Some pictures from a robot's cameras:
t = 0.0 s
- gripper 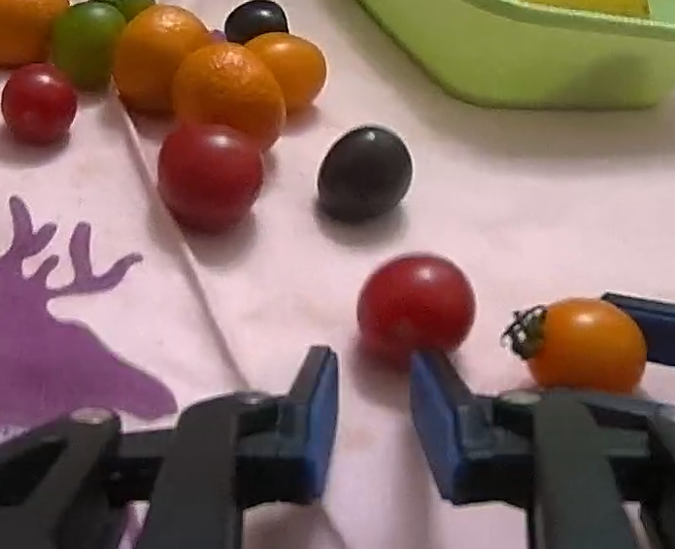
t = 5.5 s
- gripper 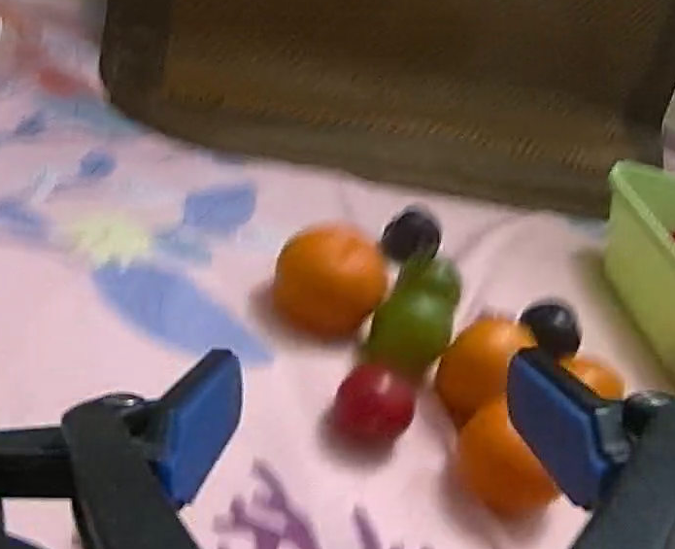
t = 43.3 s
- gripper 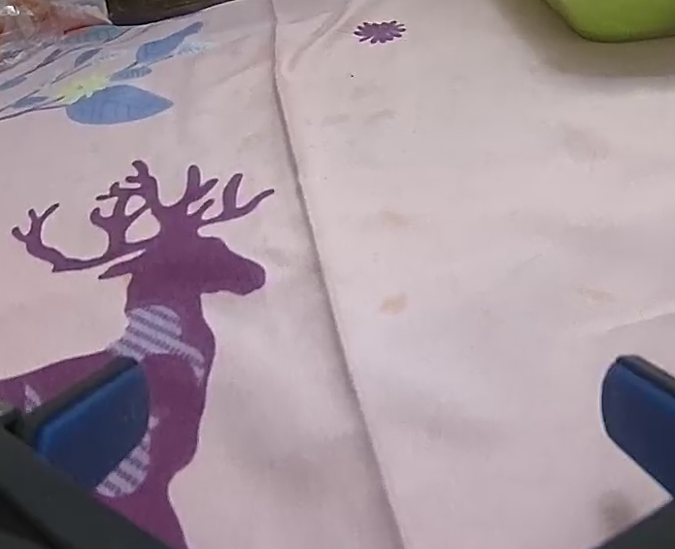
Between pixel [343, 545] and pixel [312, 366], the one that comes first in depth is pixel [343, 545].
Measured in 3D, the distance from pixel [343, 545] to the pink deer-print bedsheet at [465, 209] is 12.0 centimeters.
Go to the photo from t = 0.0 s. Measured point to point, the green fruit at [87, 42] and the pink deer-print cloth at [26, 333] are 11.7 centimeters apart.
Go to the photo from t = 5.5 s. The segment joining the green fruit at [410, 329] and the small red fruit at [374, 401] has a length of 3.8 centimeters.
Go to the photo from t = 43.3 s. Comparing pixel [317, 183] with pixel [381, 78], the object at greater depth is pixel [381, 78].
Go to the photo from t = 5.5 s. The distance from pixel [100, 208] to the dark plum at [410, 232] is 13.3 centimeters.
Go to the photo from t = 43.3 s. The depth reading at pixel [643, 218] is 21.1 centimeters.
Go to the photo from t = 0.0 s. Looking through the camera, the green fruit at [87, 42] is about 23.5 centimeters away.
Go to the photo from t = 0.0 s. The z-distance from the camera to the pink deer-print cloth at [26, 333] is 16.9 centimeters.
